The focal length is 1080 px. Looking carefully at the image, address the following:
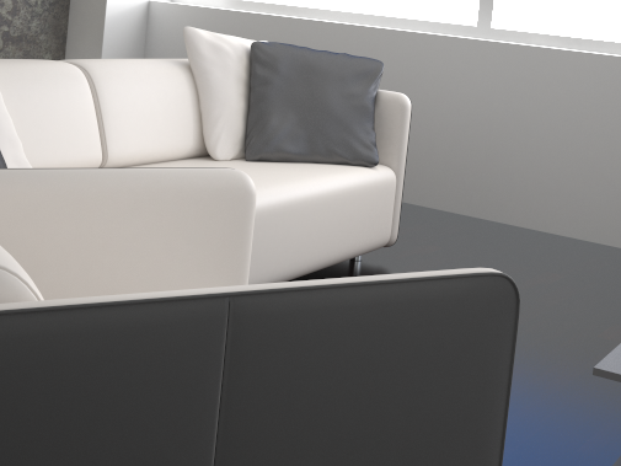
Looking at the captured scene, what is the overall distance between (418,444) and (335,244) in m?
2.38

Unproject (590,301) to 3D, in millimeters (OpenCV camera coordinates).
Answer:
(1020, 246, 4006)

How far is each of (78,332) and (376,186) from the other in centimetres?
293

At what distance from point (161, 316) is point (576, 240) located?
4.09 meters

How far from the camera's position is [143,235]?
1.97 meters

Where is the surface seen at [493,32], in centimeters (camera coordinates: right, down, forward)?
(93, -101, 538)

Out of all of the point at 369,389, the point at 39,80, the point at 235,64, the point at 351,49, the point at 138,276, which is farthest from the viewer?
the point at 351,49

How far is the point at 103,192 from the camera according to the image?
1.90 meters

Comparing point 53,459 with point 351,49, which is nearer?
point 53,459

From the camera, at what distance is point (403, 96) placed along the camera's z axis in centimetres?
416

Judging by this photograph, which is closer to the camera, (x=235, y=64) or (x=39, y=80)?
(x=39, y=80)

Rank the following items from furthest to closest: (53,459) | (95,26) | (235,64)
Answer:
(95,26) > (235,64) > (53,459)

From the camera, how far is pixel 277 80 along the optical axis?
4.07 meters

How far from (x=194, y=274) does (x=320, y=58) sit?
7.41ft

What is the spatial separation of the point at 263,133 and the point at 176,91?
359 mm

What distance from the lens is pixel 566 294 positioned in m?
4.08

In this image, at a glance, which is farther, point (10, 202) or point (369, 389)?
point (10, 202)

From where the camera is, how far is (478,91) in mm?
5254

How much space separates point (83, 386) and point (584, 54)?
417cm

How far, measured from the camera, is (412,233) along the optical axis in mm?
4858

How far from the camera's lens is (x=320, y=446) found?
137 cm

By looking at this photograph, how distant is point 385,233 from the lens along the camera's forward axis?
13.7 feet

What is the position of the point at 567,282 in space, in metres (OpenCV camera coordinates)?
(1.00, 0.19, 4.26)
